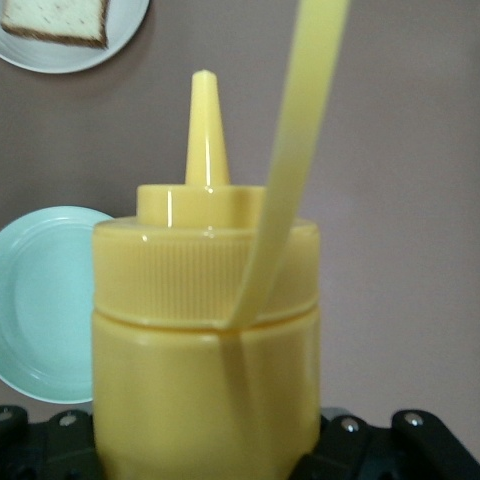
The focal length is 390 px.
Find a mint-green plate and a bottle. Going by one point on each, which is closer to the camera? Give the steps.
Mint-green plate: at (29, 297), depth: about 40.5 cm
Bottle: at (200, 399), depth: about 8.0 cm
Comparison: 8.0 < 40.5
Answer: bottle
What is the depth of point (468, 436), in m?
0.42
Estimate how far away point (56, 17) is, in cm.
39.4
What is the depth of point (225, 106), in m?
0.42
